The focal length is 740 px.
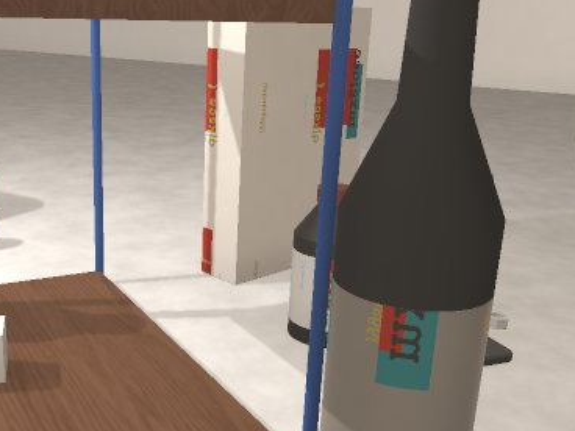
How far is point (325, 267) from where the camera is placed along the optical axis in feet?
1.32

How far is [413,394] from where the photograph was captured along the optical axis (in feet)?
1.13

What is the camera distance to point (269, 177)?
30.33 inches

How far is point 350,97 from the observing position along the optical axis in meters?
0.84

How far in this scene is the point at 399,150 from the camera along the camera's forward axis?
33.3cm

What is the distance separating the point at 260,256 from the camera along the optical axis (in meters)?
0.79
